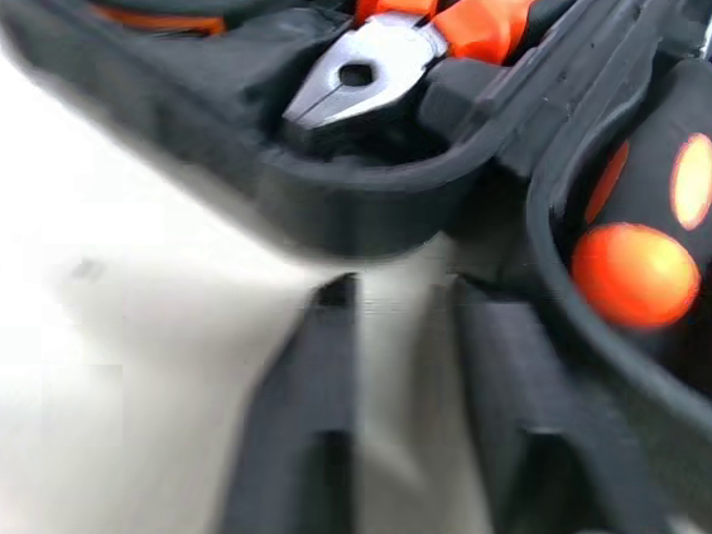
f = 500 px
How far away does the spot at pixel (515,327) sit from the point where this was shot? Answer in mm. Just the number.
75
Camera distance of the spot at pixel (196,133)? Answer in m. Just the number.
0.097
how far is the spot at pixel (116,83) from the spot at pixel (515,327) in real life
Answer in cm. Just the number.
9.1
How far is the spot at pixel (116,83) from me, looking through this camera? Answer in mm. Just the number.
103
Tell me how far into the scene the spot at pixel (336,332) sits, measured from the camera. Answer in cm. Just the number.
7.6
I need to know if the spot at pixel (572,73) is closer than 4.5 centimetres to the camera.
No
